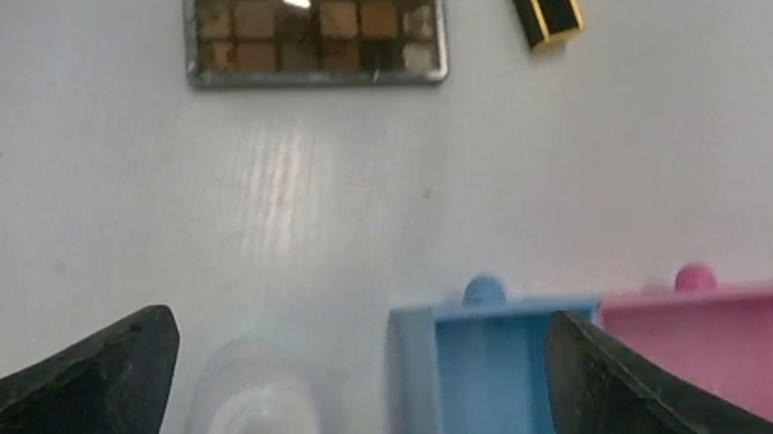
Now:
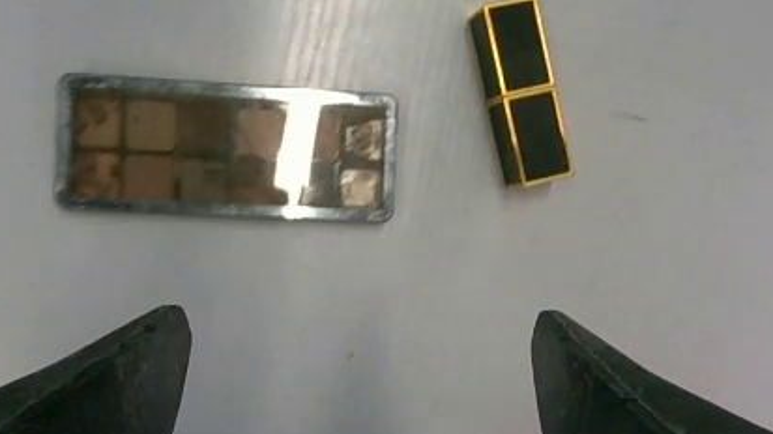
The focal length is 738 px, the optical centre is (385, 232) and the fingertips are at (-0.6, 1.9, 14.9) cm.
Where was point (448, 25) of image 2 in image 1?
out of view
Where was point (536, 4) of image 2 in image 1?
out of view
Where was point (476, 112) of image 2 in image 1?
out of view
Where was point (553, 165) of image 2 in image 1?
[567, 21]
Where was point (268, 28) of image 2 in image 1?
out of view
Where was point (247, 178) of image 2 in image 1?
[333, 54]
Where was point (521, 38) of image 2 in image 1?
out of view
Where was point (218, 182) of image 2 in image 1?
[310, 59]
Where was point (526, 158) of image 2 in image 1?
[547, 16]
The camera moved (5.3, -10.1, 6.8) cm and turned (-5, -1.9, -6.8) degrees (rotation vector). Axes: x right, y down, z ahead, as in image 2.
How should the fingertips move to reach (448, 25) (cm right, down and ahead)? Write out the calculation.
Same point in image 1: out of view, so can't triangulate
Estimated depth ~ 30.7 cm
Right of the camera = (x - centre x) * depth / focal length = (448 - 385) * 30.7 / 738 = 2.6 cm
Down from the camera = (y - centre y) * depth / focal length = (25 - 232) * 30.7 / 738 = -8.6 cm
From the fingertips = (right, down, depth) - fingertips = (2.6, -8.6, 30.7) - (-0.6, 1.9, 14.9) = (3.2, -10.5, 15.8) cm
Between the fingers? no
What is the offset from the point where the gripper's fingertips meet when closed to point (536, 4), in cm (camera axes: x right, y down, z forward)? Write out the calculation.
Same point in image 1: out of view, so can't triangulate
Estimated depth ~ 29.2 cm
Right of the camera = (x - centre x) * depth / focal length = (536 - 385) * 29.2 / 738 = 6.0 cm
Down from the camera = (y - centre y) * depth / focal length = (4 - 232) * 29.2 / 738 = -9.0 cm
From the fingertips = (right, down, depth) - fingertips = (6.0, -9.0, 29.2) - (-0.6, 1.9, 14.9) = (6.6, -10.9, 14.3) cm
Between the fingers? no
